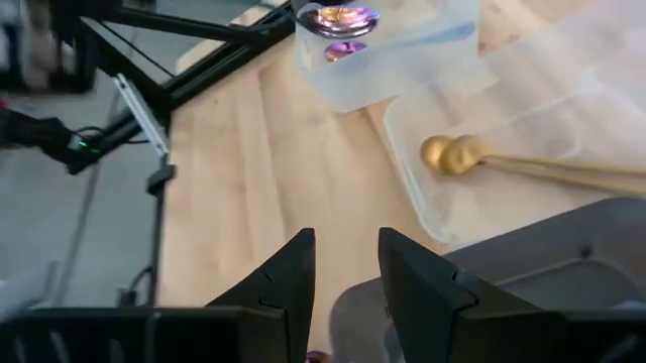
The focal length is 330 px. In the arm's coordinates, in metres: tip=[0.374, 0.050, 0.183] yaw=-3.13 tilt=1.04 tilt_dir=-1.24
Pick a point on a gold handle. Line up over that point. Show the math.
Gold handle: pixel (624, 191)
Spot straight below the gripper: (450, 332)
Error right in the image ≈ 0.146 m
Error up in the image ≈ 0.088 m
Image right, in the arm's axes = (cos(yaw), sin(yaw)) = (cos(-3.13), sin(-3.13)) = (-1.000, -0.012)
Image up, in the arm's axes = (-sin(yaw), cos(yaw)) = (0.012, -1.000)
Move = error right × image right + error up × image up = 0.146 × (-1.000, -0.012) + 0.088 × (0.012, -1.000) = (-0.145, -0.090) m
Target = tip + move = (0.374, 0.050) + (-0.145, -0.090) = (0.229, -0.040) m
Distance to move = √((-0.145)² + (-0.090)²) = 0.171 m
Lined up to begin with (within 0.02 m)? 0.171 ≥ 0.02, so no
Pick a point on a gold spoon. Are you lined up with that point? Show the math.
Gold spoon: pixel (451, 156)
Spot straight below the gripper: (450, 332)
Error right in the image ≈ 0.036 m
Error up in the image ≈ 0.145 m
Image right, in the arm's axes = (cos(yaw), sin(yaw)) = (cos(-3.13), sin(-3.13)) = (-1.000, -0.012)
Image up, in the arm's axes = (-sin(yaw), cos(yaw)) = (0.012, -1.000)
Move = error right × image right + error up × image up = 0.036 × (-1.000, -0.012) + 0.145 × (0.012, -1.000) = (-0.034, -0.145) m
Target = tip + move = (0.374, 0.050) + (-0.034, -0.145) = (0.340, -0.095) m
Distance to move = √((-0.034)² + (-0.145)²) = 0.149 m
Lined up (within 0.02 m)? 0.149 ≥ 0.02, so no
